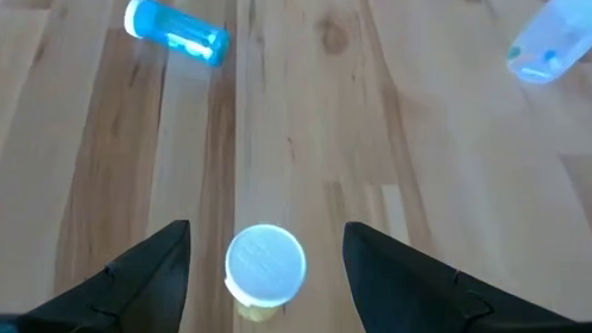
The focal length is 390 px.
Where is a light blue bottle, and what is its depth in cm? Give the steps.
Pixel: (156, 22)
Endpoints: (127, 11), (227, 48)
Size in pixels = √((227 − 127)² + (48 − 11)²) = 107 px
Physical size ≈ 6.6 cm
Distance from the camera = focal length × physical size / size in pixels = 390 × 6.6 / 107 = 24.1 cm
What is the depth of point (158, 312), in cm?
7.5
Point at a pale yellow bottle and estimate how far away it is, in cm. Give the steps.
Pixel: (266, 264)
Endpoints: (232, 294), (296, 239)
Size in pixels = √((296 − 232)² + (294 − 239)²) = 84 px
Physical size ≈ 2.7 cm
Distance from the camera = focal length × physical size / size in pixels = 390 × 2.7 / 84 = 12.5 cm
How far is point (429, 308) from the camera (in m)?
0.069
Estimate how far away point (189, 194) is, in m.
0.203
